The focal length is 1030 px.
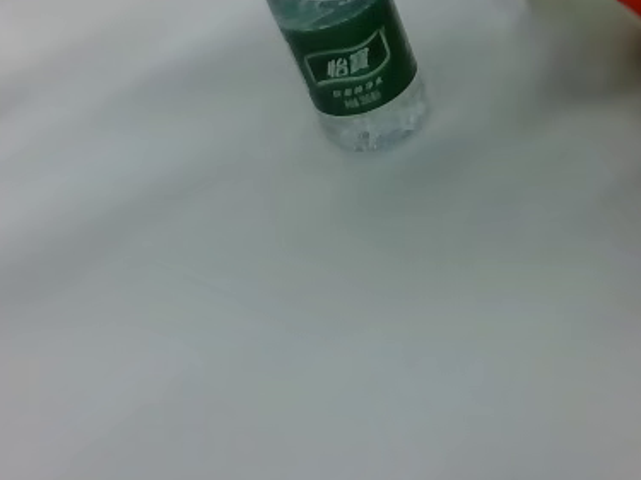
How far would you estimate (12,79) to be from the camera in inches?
30.19

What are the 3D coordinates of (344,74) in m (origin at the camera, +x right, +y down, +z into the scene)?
(0.012, -0.083, 0.514)

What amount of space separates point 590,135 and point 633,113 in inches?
0.94

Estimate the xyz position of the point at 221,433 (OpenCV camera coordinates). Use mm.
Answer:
(-42, 81, 442)

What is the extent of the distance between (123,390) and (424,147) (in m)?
0.193

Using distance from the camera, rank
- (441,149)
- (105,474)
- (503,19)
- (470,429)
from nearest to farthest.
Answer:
1. (470,429)
2. (105,474)
3. (441,149)
4. (503,19)

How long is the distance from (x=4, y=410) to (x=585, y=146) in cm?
30.4

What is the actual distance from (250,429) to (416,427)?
0.243 feet

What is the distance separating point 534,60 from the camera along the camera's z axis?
1.834 feet

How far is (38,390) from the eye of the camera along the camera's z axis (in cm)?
50.4

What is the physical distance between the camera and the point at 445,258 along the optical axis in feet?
1.543

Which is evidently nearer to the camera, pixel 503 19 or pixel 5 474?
pixel 5 474

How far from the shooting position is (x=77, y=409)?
48.4 cm

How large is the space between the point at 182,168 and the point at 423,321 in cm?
21.4

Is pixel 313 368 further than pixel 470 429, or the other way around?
pixel 313 368

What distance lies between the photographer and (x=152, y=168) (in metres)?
0.613

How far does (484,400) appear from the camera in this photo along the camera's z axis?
40.4 cm

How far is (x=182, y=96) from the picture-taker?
26.16 inches

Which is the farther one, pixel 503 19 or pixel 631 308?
pixel 503 19

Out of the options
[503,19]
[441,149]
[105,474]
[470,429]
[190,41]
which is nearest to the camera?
[470,429]

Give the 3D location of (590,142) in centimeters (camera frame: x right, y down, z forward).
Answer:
(13.0, -4.7, 49.3)

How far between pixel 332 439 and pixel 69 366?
15.7cm

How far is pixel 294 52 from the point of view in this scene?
521 millimetres
